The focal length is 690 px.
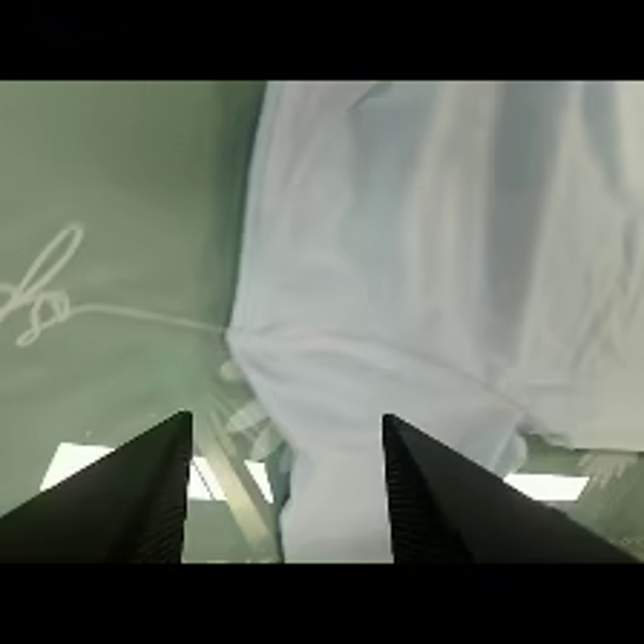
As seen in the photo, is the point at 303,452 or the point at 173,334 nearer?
the point at 173,334

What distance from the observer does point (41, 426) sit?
0.791 feet

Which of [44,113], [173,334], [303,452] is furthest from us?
[303,452]

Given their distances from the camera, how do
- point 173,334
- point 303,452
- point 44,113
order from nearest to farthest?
point 44,113, point 173,334, point 303,452

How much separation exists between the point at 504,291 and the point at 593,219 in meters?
0.075

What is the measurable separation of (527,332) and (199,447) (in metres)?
0.205

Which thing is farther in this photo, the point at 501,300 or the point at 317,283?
the point at 501,300

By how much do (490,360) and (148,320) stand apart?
20.9 cm

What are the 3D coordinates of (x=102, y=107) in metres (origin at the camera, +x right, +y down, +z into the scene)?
(-0.061, -0.069, 0.211)

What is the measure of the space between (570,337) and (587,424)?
8.9cm

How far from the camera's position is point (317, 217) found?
274mm

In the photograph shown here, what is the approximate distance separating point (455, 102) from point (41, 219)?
0.596 feet

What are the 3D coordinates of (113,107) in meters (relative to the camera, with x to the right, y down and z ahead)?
(-0.058, -0.070, 0.213)

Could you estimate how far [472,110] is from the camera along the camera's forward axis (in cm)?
30.5

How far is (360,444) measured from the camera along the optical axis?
1.134ft

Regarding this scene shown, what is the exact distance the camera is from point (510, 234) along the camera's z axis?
0.349 metres

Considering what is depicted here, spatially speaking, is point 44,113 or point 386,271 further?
point 386,271

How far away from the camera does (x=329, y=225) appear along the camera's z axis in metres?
0.279

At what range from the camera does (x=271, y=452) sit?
0.314 m

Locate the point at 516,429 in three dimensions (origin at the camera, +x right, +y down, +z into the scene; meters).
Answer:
(0.133, 0.060, 0.426)

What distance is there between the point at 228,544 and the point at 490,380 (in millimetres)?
170

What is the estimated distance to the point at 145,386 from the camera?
0.259 metres

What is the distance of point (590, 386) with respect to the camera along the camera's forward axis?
18.05 inches
